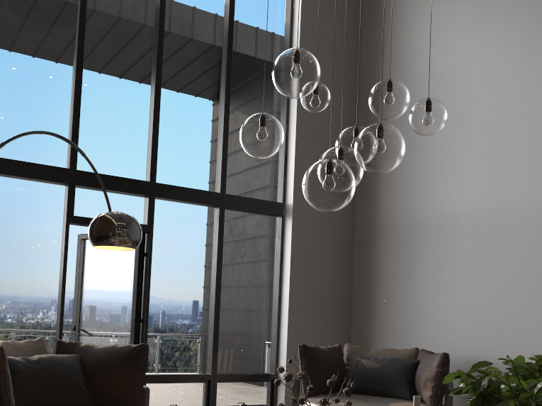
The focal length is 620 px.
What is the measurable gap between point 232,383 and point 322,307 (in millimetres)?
1444

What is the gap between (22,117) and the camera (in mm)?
6121

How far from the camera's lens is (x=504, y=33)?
6.45m

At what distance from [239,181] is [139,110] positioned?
141 cm

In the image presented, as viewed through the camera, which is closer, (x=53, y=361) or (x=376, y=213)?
(x=53, y=361)

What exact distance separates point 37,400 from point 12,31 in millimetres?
3843

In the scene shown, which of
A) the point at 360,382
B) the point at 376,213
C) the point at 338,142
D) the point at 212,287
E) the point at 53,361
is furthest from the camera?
the point at 376,213

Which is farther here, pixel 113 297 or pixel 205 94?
pixel 205 94

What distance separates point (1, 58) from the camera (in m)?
6.10

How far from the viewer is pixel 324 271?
7.56 m

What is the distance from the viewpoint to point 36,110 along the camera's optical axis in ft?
20.4

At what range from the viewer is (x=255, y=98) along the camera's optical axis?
25.1 feet

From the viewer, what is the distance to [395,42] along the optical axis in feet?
25.5

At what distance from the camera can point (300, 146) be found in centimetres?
761

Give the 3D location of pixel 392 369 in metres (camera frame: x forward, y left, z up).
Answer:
(5.90, -1.17, -1.60)

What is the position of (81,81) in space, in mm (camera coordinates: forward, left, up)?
(6395, 1924, 1224)

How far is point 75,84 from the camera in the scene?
6359 millimetres

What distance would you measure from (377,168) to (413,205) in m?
4.30

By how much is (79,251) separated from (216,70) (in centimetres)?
262

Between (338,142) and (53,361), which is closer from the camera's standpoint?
(338,142)

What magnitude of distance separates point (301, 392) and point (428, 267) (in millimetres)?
1988

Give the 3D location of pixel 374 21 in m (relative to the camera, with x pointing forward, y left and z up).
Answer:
(8.19, -1.29, 2.24)

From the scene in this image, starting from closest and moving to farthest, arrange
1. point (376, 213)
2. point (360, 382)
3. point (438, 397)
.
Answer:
point (438, 397) → point (360, 382) → point (376, 213)
